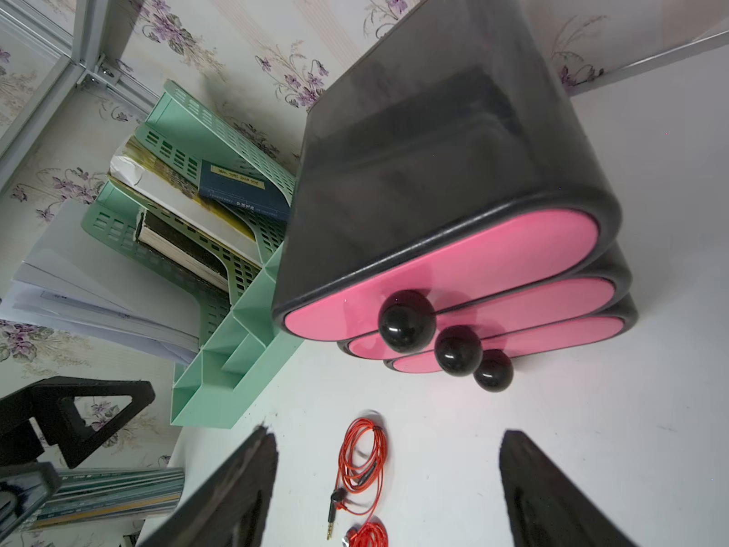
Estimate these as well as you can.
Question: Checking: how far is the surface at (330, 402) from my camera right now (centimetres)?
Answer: 38.4

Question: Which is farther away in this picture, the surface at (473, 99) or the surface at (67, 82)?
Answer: surface at (67, 82)

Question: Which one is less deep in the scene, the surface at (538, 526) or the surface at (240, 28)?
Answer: surface at (538, 526)

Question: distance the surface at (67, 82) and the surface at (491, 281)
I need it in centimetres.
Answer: 73.3

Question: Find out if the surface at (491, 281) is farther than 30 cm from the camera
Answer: No

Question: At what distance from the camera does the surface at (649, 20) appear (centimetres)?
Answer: 27.7

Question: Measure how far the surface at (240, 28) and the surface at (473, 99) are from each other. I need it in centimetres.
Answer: 43.2

